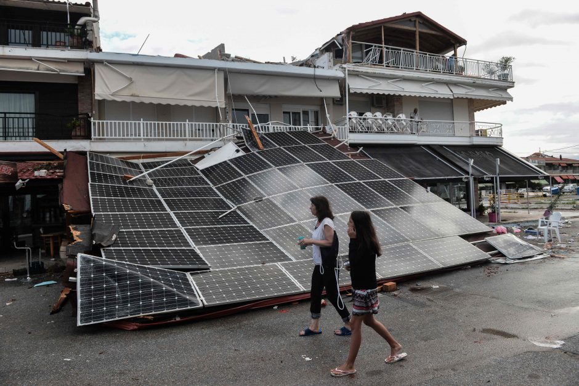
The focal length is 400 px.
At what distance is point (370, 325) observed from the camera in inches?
169

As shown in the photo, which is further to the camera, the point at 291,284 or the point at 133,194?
the point at 133,194

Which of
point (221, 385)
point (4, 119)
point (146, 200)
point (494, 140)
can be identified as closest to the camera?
point (221, 385)

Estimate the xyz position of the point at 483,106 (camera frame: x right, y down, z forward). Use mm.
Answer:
(11936, -5297, 24484)

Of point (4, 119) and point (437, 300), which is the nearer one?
point (437, 300)

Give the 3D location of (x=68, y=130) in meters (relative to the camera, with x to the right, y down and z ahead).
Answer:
(-8.34, -2.35, 15.05)

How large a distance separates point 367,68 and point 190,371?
17.5m

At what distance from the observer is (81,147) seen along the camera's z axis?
13.6 metres

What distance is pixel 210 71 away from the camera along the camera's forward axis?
15.6m

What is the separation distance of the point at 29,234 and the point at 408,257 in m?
13.1

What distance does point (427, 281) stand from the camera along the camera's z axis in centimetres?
782

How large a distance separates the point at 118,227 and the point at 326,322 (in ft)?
14.1

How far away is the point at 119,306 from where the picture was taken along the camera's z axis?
215 inches

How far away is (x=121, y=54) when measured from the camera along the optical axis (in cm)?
1438

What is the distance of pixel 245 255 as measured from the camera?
24.8 ft

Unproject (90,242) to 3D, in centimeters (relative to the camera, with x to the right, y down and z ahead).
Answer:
(-347, 86, 695)

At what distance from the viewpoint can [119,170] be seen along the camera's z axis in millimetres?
10797

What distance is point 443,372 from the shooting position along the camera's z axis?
414 cm

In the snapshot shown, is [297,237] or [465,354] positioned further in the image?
[297,237]

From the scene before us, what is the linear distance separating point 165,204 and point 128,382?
5716 mm

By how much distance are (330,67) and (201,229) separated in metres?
14.1

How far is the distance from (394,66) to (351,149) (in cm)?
902

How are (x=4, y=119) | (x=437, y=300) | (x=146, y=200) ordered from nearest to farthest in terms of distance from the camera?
1. (x=437, y=300)
2. (x=146, y=200)
3. (x=4, y=119)
